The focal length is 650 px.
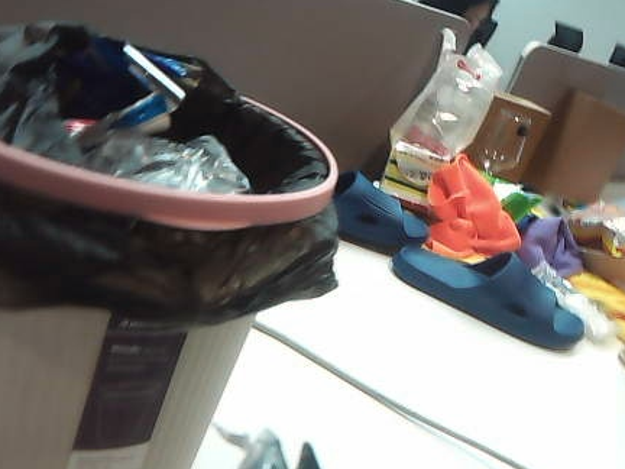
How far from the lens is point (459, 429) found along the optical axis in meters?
0.664

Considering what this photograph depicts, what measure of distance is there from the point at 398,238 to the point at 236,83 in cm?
32.8

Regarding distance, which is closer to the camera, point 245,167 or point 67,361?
point 67,361

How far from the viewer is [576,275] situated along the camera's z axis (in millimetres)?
1078

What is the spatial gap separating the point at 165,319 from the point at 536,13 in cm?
517.6

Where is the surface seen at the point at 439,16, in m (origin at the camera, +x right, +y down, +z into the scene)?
(0.214, -0.368, 1.087)

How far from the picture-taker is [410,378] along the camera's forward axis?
0.719 metres

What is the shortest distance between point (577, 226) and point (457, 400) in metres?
0.528

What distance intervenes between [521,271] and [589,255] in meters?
0.264

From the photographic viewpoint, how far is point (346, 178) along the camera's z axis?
1.016m

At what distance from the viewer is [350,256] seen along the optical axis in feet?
3.114

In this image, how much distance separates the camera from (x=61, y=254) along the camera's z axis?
27.8cm

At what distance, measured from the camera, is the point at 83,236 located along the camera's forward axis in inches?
11.02

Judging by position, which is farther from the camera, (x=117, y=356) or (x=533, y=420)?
(x=533, y=420)

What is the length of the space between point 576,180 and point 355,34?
722 millimetres

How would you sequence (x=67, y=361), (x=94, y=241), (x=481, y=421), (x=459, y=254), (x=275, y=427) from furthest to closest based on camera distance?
(x=459, y=254) > (x=481, y=421) > (x=275, y=427) > (x=67, y=361) > (x=94, y=241)

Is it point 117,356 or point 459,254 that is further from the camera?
point 459,254

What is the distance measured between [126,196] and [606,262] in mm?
952

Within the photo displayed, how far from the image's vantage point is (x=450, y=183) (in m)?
1.059

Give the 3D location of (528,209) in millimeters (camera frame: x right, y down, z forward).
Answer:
(369, -43, 1102)

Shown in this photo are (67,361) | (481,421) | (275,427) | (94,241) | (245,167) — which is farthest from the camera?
(481,421)

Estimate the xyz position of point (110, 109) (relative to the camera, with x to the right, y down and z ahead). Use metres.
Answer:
(-0.120, -0.075, 0.399)

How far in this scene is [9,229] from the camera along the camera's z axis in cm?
27.7
